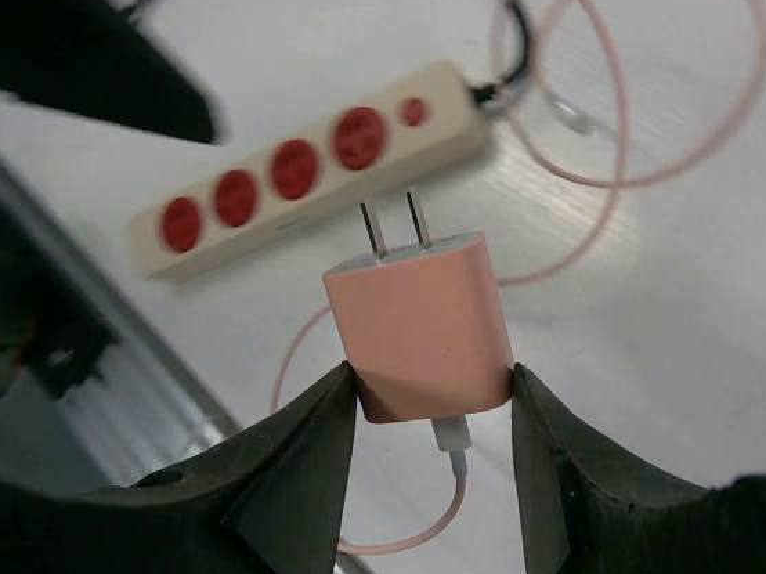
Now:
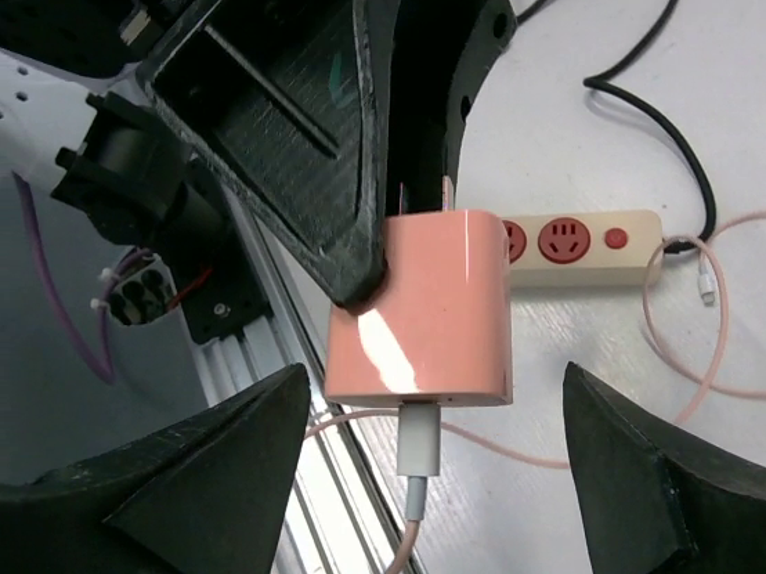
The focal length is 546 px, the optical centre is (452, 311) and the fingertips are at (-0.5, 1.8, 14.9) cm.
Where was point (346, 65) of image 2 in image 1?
out of view
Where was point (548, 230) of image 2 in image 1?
[336, 134]
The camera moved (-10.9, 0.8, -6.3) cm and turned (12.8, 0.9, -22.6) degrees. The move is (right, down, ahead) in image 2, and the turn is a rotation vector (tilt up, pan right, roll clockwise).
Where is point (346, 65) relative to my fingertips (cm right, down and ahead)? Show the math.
Same point in image 1: out of view, so can't triangulate
Depth ~ 13.4 cm
Right of the camera = (x - centre x) * depth / focal length = (346 - 452) * 13.4 / 546 = -2.6 cm
Down from the camera = (y - centre y) * depth / focal length = (65 - 311) * 13.4 / 546 = -6.0 cm
Offset = (right, down, depth) - fingertips = (-2.6, -6.0, 13.4) - (-0.5, 1.8, 14.9) = (-2.1, -7.8, -1.5) cm
If I closed now, would that point be between the fingertips? no
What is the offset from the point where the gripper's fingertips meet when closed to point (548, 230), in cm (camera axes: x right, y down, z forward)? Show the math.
Same point in image 1: (336, 134)
Lens distortion: small
Without the rotation = (336, 134) rotated by (-12.8, -0.9, 22.6) degrees = (384, 228)
Parallax in x = 384 - 548 = -164 px
Pixels from centre = 384 - 452 = -68 px
Depth = (focal length * move right - pixels from centre * move ahead) / parallax = (546 * (-10.9) - (-68) * (-6.3)) / (-164) = (-5951.4 - 428.4) / (-164) = -6379.8 / (-164) = 38.9 cm
Right of the camera = (x - centre x) * depth / focal length = (548 - 452) * 38.9 / 546 = 6.8 cm
Down from the camera = (y - centre y) * depth / focal length = (230 - 311) * 38.9 / 546 = -5.8 cm
Offset = (right, down, depth) - fingertips = (6.8, -5.8, 38.9) - (-0.5, 1.8, 14.9) = (7.3, -7.6, 24.0) cm
If I closed now, would that point be between the fingertips? no
